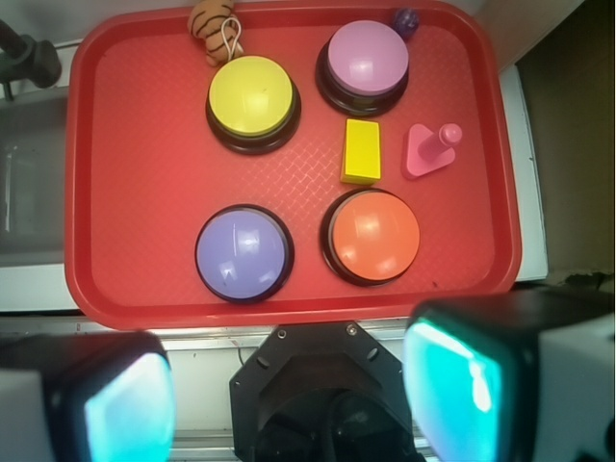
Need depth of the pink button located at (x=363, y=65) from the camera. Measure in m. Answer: 0.260 m
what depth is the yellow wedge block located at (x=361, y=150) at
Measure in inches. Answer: 10.7 in
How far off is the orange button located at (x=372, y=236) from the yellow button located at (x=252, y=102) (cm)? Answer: 14.4 cm
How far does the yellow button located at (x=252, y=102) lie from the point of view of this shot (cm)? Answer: 25.3 cm
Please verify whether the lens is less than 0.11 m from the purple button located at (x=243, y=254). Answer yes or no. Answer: no
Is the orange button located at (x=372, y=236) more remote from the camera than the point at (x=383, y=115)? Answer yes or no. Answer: no
